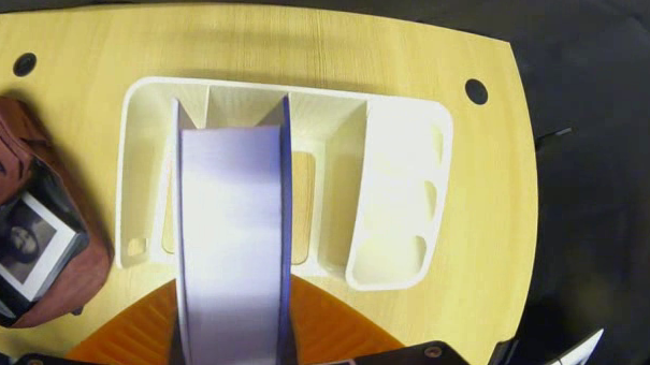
Query: How far does the camera sit from the bookshelf at (390, 191)? Roughly is fine.
Result: The bookshelf at (390, 191) sits 37 centimeters from the camera.
Query: From where this photo was taken, how far away is the point at (110, 126)? Roughly is fine.
Result: Measured from the camera, the point at (110, 126) is 45 centimeters away.
Query: I need to know which of the point at (70, 185) and the point at (271, 30) is farther from the camera.
Result: Of the pair the point at (70, 185) and the point at (271, 30), the one farther out is the point at (271, 30).
Query: What's the range from the camera to the point at (442, 170)? Roughly is fine.
Result: The picture puts the point at (442, 170) at a depth of 37 centimeters.
Query: Estimate depth: the point at (396, 227). Roughly is fine.
Result: The point at (396, 227) appears at a camera distance of 37 centimeters.
Query: Give me the depth of the point at (143, 104). Roughly is fine.
Result: The depth at the point at (143, 104) is 33 centimeters.
Query: Find the distance between the point at (217, 6) and the camera. Roughly is fine.
Result: From where the picture was taken, the point at (217, 6) is about 51 centimeters away.
Query: What's the 3D distance the point at (110, 126) to the bookshelf at (390, 191)? Roughly is fine.
Result: In the real scene, the point at (110, 126) and the bookshelf at (390, 191) are separated by 42 centimeters, point to point.
